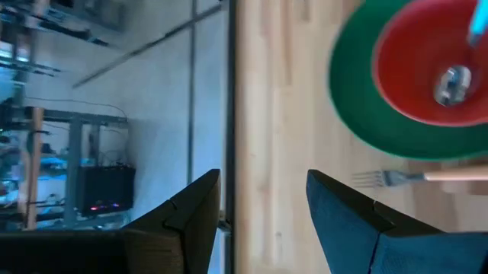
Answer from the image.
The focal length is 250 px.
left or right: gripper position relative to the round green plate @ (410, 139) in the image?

left

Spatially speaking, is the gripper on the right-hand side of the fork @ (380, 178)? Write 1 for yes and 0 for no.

0

